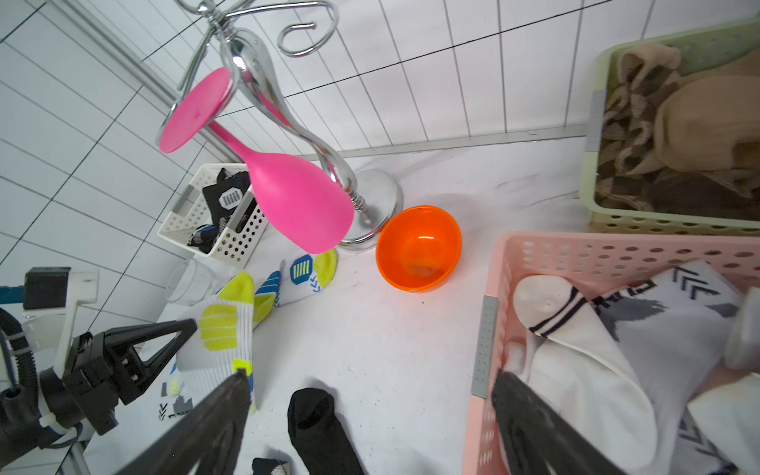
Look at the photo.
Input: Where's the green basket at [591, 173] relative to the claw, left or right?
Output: right
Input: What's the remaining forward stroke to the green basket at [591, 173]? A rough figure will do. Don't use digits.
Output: nineteen centimetres
